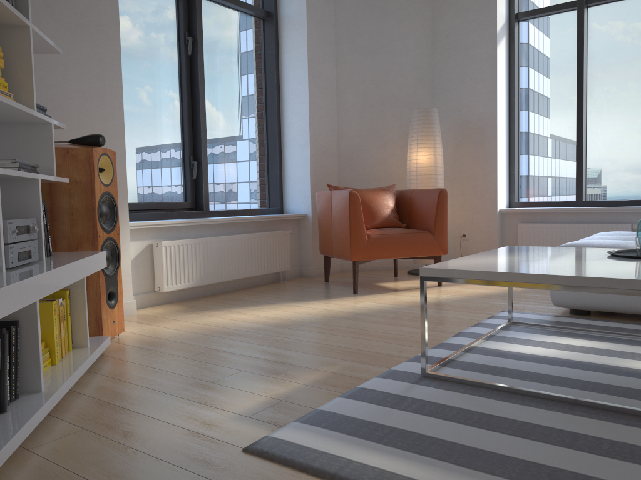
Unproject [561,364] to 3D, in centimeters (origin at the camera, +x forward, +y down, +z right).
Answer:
(230, 52, 100)

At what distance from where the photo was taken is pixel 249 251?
4567 mm

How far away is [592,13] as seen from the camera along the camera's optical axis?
16.7ft

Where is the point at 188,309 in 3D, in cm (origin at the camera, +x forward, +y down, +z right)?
(379, 47, -90)

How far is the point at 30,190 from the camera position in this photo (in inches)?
88.0

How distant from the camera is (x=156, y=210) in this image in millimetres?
4294

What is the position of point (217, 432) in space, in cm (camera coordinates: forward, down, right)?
(173, 60, -32)

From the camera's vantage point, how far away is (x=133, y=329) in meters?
3.20

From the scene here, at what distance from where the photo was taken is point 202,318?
136 inches

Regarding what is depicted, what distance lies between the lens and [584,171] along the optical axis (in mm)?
5201

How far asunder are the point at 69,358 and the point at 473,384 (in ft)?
5.39

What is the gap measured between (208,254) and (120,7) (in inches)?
75.2

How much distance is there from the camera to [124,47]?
160 inches

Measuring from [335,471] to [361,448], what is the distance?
149 millimetres

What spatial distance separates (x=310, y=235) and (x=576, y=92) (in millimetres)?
2850

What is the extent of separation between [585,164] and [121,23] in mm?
4201

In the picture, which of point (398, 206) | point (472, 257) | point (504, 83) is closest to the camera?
point (472, 257)

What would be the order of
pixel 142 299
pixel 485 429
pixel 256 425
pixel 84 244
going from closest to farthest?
pixel 485 429 → pixel 256 425 → pixel 84 244 → pixel 142 299

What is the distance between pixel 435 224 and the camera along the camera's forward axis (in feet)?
14.5

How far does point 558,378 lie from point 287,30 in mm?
4122

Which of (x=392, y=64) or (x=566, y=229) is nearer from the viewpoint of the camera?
(x=566, y=229)

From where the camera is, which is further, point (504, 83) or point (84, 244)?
point (504, 83)
